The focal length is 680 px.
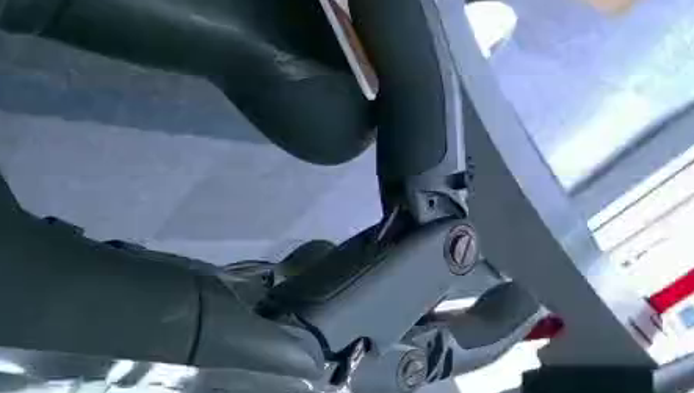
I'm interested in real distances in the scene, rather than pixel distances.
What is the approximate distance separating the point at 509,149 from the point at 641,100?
186.2cm

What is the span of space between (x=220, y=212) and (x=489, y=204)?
3.705 ft

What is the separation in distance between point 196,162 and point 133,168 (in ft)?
0.538

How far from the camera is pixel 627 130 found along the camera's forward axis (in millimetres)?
3102

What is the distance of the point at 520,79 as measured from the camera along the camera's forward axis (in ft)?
7.273

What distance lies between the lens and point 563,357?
1.133 meters

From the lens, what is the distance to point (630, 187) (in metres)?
3.476

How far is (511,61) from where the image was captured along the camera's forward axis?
6.861 ft

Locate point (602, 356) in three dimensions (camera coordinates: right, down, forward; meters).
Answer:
(0.413, 0.257, 1.085)

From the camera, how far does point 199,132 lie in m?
1.758

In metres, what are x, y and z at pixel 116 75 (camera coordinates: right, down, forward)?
(-0.487, -0.261, 1.478)

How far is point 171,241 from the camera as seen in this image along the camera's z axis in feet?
7.230

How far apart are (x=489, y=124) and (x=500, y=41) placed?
2.485 ft

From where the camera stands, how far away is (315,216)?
97.65 inches

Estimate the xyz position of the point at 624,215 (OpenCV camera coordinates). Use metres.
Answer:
(1.606, 0.110, 3.811)

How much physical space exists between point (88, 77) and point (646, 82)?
7.108 ft

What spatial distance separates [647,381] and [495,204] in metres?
0.399

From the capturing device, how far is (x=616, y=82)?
8.356 ft
